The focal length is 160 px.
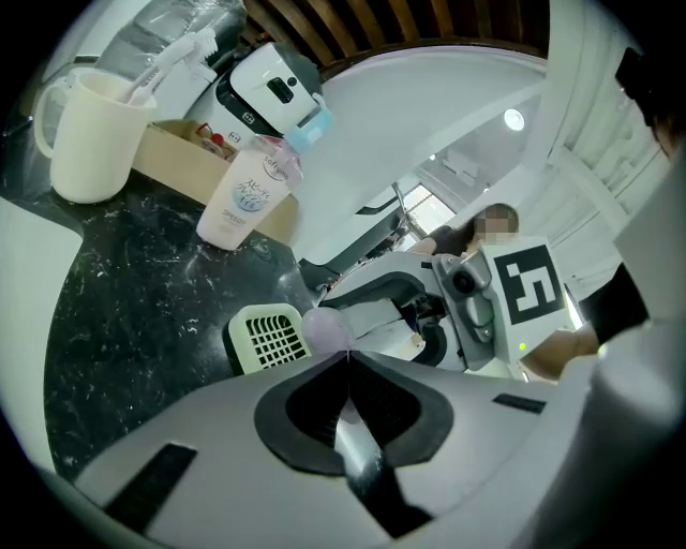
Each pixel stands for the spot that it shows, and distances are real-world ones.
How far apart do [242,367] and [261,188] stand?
168 mm

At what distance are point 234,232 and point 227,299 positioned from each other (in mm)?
77

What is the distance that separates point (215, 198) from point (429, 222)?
6.823 meters

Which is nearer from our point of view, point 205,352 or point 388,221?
point 205,352

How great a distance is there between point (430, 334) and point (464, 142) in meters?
6.035

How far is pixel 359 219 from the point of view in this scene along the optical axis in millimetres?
1047

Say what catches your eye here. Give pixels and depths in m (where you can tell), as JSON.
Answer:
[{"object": "dish", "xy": [268, 339], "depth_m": 0.150}, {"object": "cardboard box", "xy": [183, 149]}, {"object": "cream mug", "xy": [90, 134]}, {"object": "soap", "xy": [325, 327], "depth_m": 0.110}, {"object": "lotion bottle", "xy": [245, 199], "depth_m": 0.142}]

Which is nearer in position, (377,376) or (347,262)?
(377,376)

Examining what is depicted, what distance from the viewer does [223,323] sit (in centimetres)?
12.6

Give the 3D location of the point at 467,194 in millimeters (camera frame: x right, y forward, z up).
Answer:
(4202, 4426, 2643)

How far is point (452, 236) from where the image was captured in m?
0.633

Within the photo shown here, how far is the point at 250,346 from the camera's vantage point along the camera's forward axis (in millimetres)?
119

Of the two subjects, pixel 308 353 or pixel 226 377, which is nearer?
pixel 226 377

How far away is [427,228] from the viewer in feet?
18.949

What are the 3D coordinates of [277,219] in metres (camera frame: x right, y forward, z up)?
(-0.249, 0.555, 0.194)

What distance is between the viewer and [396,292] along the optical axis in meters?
0.156

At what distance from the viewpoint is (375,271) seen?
14.1 cm

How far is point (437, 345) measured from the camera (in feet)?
0.381
